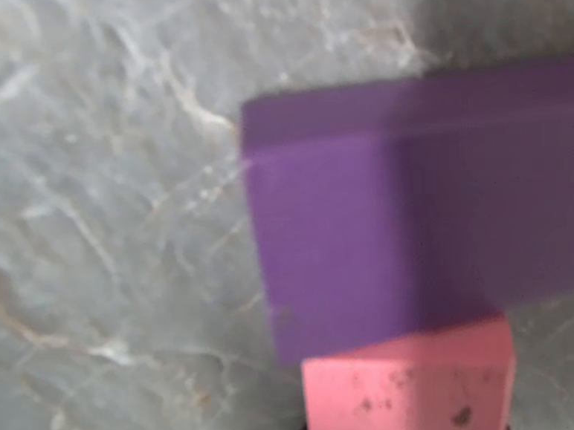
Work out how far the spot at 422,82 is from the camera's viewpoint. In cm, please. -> 6.0 centimetres
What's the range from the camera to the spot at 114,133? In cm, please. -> 6.6 centimetres
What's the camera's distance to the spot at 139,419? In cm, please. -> 9.2 centimetres
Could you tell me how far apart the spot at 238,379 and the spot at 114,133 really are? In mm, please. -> 44 millimetres
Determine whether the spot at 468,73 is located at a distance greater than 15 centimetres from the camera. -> no
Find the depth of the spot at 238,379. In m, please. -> 0.089 metres
